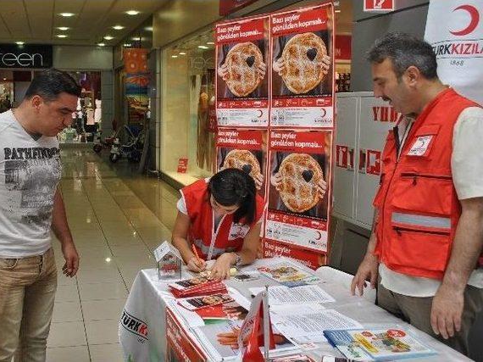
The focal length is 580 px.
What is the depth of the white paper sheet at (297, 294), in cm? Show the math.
Edges: (251, 295), (326, 292)
True size ≈ 29.1 cm
Size in the image = √((326 - 251)² + (295 - 292)²) = 75 px
Distance = focal length · true size / size in the image = 580 · 29.1 / 75 = 225.0 cm
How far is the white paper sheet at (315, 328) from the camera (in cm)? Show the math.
Edges: (279, 333), (359, 322)
True size ≈ 26.7 cm
Size in the image = √((359 - 279)² + (333 - 322)²) = 81 px
Distance = focal length · true size / size in the image = 580 · 26.7 / 81 = 191.2 cm
